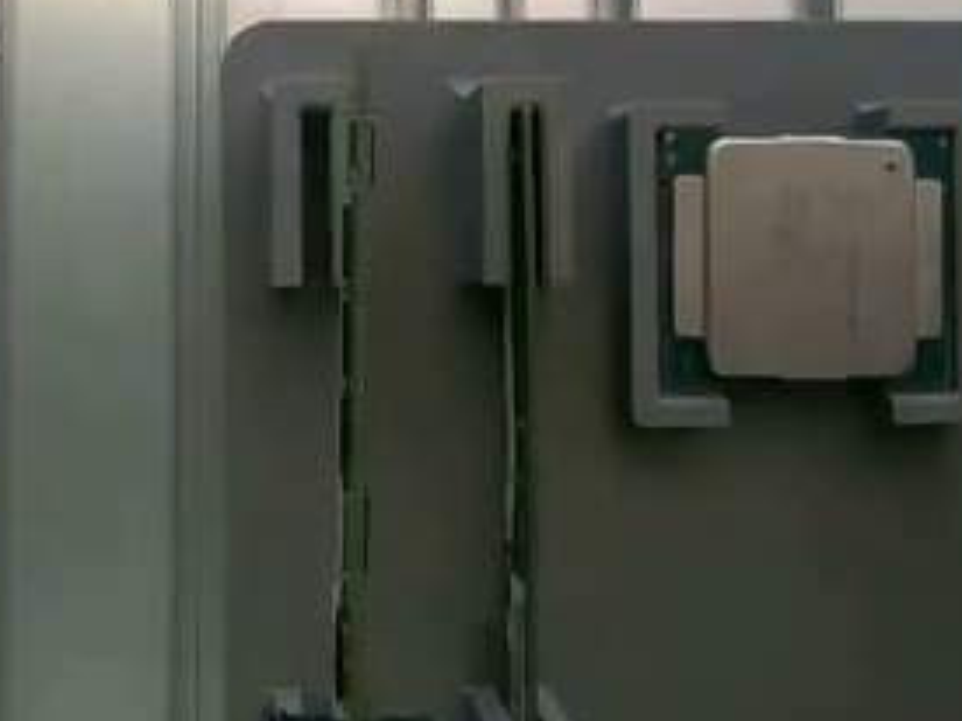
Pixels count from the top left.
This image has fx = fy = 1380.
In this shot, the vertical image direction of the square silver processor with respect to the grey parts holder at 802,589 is up.
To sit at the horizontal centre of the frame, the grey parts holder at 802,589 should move left.
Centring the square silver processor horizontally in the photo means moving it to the left.
